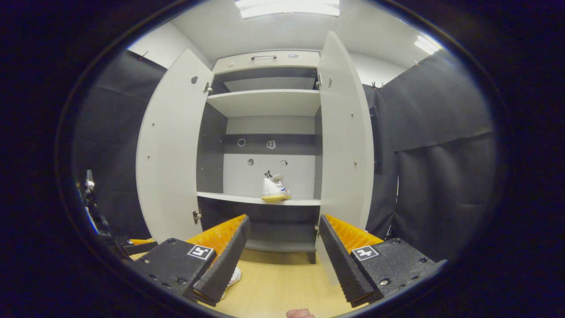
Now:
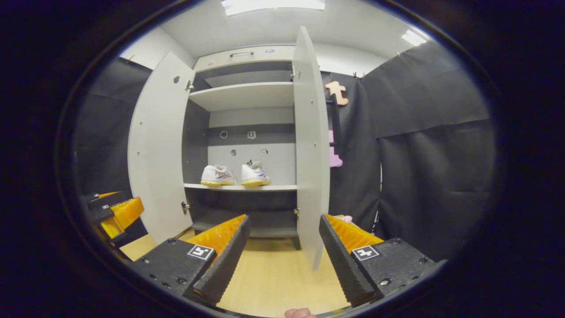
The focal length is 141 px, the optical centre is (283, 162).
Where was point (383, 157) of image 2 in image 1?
[400, 170]
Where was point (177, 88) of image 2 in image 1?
[195, 89]
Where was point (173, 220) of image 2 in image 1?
[181, 228]
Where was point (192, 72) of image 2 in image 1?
[211, 74]
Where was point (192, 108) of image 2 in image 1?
[209, 112]
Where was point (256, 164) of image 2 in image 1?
[277, 177]
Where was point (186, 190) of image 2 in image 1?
[199, 199]
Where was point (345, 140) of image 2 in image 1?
hidden
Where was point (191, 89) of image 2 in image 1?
[210, 92]
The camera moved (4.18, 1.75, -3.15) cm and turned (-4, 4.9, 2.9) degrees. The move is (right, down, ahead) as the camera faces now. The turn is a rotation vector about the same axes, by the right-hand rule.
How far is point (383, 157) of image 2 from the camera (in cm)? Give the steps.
In image 1: (400, 170)
Lens distortion: too large to triangulate
Depth ≈ 93.4 cm
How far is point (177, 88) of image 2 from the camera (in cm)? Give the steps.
In image 1: (195, 89)
Lens distortion: too large to triangulate
Depth ≈ 36.4 cm
